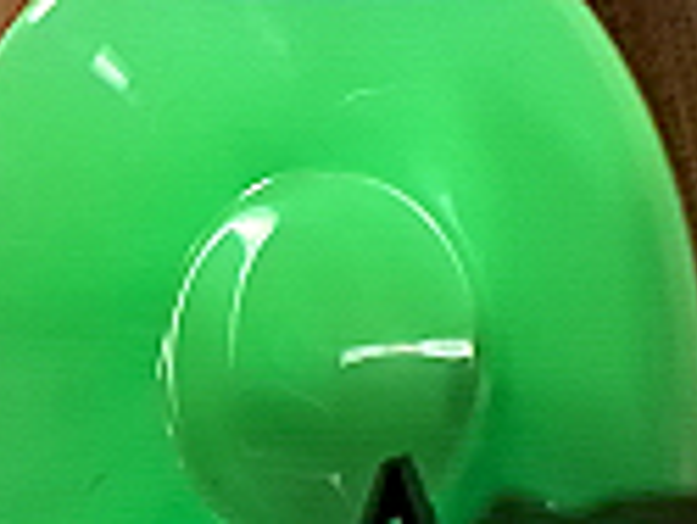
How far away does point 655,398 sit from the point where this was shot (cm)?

The depth is 6.9 cm.

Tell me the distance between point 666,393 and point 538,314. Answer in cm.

Roughly 4.3 cm in a straight line.

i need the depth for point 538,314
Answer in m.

Roughly 0.110 m from the viewpoint.

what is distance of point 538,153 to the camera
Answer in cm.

I'd say 9.5 cm.

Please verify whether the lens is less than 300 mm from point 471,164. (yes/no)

yes

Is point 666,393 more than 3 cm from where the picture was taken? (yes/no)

yes

